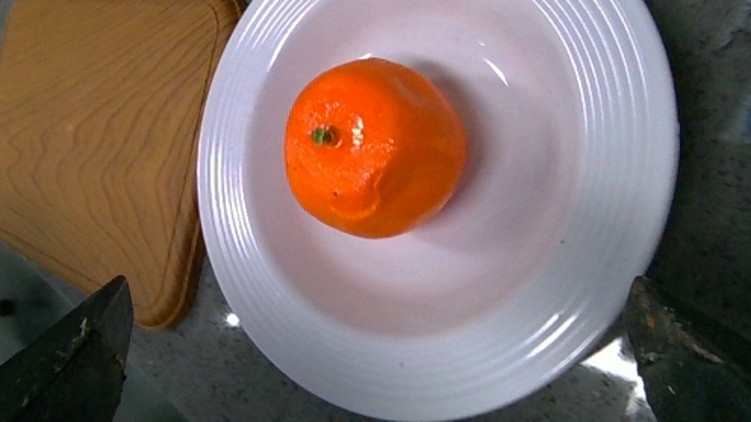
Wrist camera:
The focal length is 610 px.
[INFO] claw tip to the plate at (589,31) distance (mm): 154
